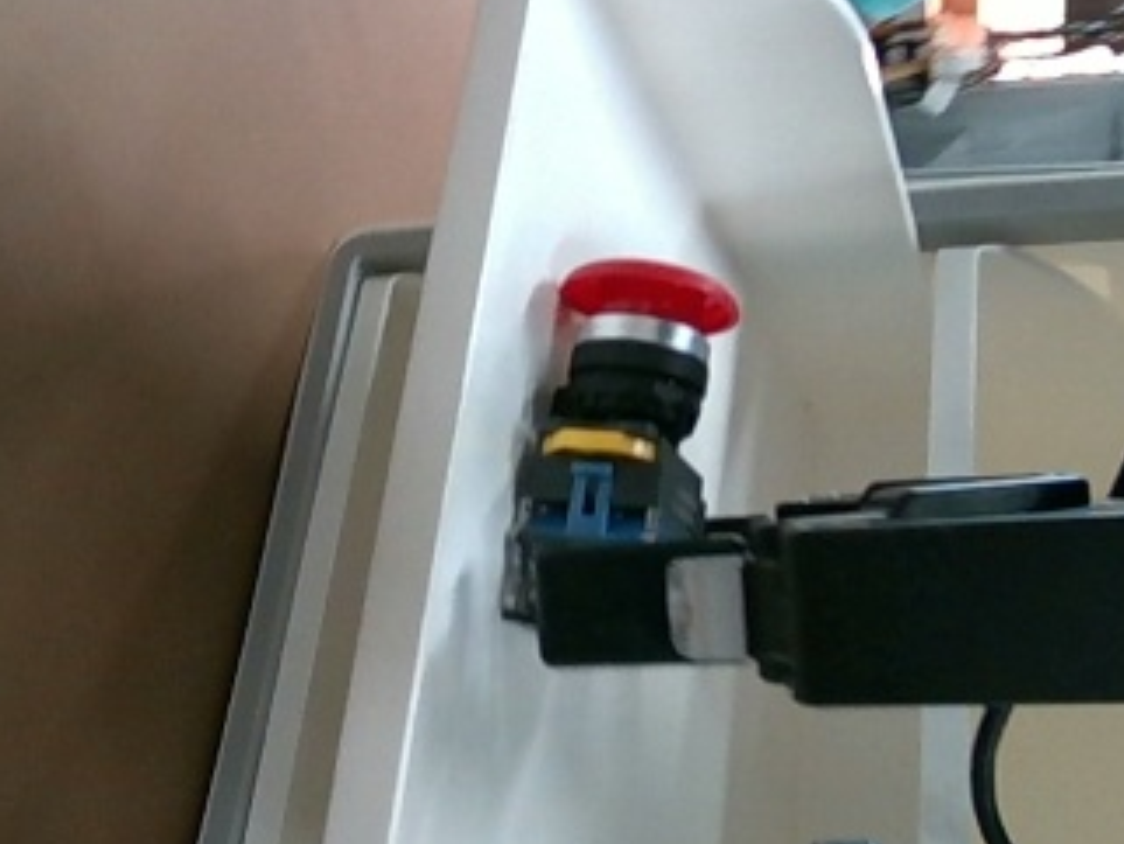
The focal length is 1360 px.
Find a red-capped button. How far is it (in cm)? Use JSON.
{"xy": [625, 281], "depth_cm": 27.9}
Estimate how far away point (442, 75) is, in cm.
58.3
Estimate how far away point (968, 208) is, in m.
0.408
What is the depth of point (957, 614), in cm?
21.7
